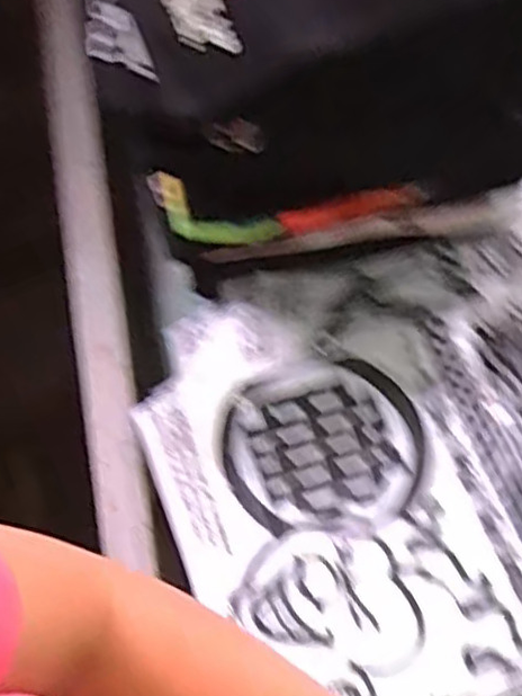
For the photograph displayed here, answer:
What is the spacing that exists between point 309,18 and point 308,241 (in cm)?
16.9

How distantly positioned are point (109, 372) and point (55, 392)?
4.893 ft

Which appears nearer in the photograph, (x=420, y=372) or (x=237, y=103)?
(x=237, y=103)

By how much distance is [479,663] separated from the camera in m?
0.459

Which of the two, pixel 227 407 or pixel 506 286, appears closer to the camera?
pixel 227 407

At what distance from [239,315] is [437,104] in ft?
0.646

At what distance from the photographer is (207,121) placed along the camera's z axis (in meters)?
0.513

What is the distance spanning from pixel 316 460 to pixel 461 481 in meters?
0.102

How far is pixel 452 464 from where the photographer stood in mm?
531

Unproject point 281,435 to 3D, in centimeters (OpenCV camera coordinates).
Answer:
(1.5, 6.2, 52.8)

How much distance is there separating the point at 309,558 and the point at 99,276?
29.0 cm

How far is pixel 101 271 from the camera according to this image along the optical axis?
63.4 centimetres

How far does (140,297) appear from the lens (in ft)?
2.048

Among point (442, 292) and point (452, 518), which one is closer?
point (452, 518)

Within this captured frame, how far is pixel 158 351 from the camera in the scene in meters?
0.611

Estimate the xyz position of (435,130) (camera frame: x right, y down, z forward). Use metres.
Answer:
(0.119, -0.143, 0.558)

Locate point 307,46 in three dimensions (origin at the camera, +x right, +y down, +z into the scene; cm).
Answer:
(2.7, -16.9, 48.3)

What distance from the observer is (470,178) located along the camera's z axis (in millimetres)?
600

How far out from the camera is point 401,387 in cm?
55.7

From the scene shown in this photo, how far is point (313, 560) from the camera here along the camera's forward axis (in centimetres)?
48.1

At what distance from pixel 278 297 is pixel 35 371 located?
60.47 inches
